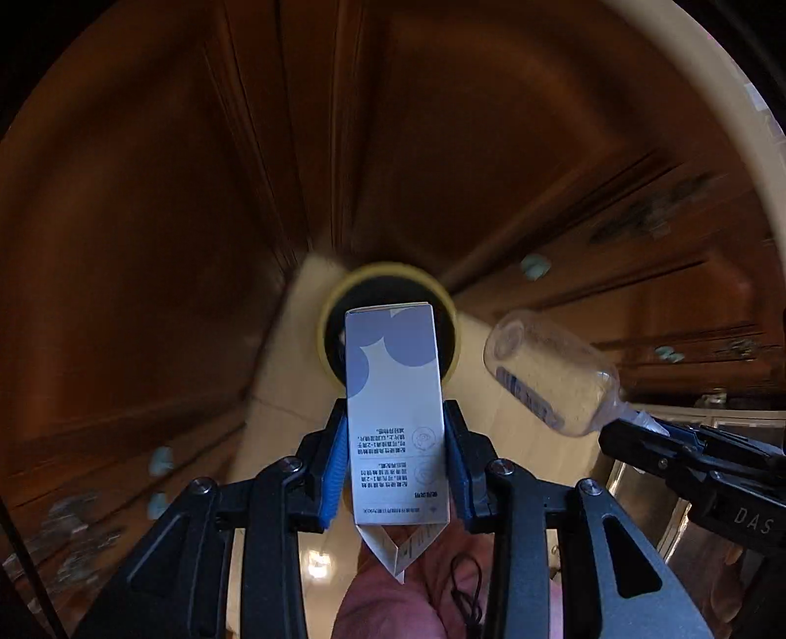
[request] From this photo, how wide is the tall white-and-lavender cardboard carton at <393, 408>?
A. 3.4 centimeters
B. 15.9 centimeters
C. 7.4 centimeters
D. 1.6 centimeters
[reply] A
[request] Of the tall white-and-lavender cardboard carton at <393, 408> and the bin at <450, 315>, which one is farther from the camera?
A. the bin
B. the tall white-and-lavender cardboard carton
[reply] A
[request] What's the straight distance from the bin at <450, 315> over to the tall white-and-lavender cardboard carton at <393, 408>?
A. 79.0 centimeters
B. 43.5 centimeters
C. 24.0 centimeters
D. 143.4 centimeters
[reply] B
